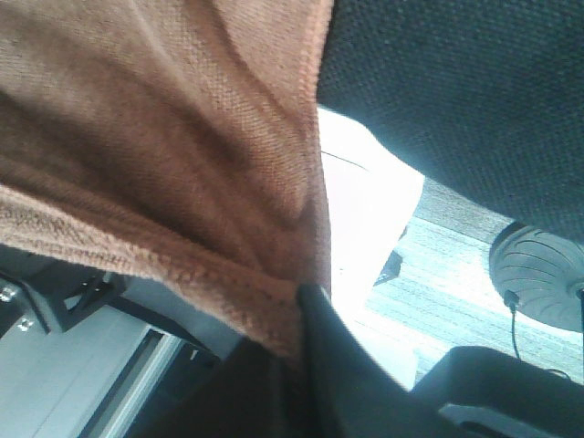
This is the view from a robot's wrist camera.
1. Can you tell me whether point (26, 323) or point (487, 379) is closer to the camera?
point (487, 379)
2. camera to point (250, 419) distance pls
about 0.064 m
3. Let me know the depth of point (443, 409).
about 0.191 m
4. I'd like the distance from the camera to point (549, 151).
about 0.126 m
